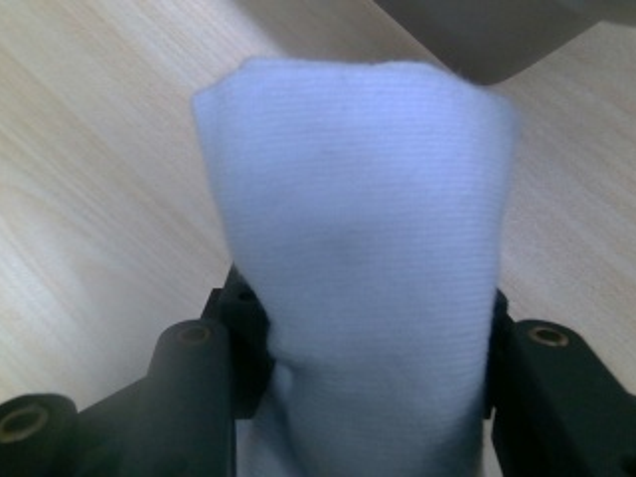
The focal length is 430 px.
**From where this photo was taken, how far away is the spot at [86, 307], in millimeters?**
145 millimeters

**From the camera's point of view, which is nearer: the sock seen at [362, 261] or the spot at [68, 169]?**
the sock seen at [362, 261]

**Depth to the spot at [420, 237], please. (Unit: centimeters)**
7 centimeters

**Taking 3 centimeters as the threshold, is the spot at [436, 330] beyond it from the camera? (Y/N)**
Y

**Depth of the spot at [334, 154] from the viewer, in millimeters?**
64 millimeters

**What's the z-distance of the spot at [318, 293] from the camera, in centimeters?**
7 centimeters

